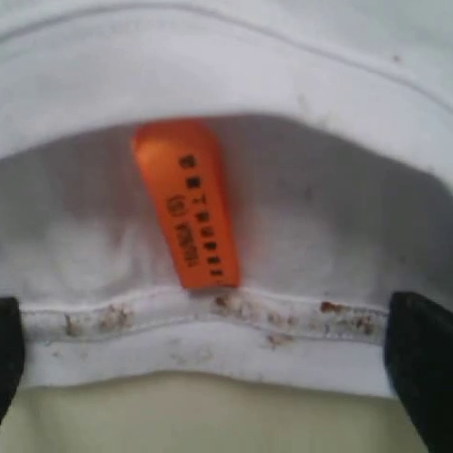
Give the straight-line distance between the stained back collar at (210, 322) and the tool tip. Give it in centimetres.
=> 0.3cm
